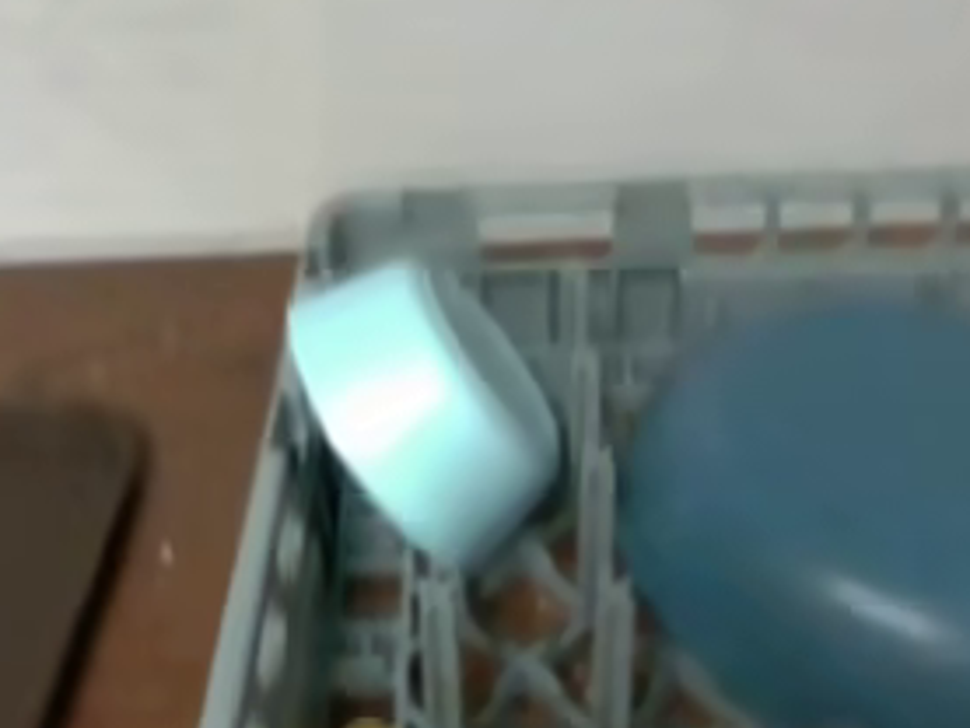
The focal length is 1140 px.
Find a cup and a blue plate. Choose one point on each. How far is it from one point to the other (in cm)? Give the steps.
Cup: pixel (414, 379), depth ≈ 37.5 cm
Blue plate: pixel (873, 449), depth ≈ 35.5 cm
Difference across the image ≈ 14.5 cm
Depth difference = 37.5 − 35.5 = 2.0 cm
Distance = √(difference across the image² + depth difference²) = √(14.5² + 2.0²) = 14.6 cm
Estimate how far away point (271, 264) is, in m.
0.644
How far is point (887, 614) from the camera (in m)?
0.313
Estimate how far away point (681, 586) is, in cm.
34.8
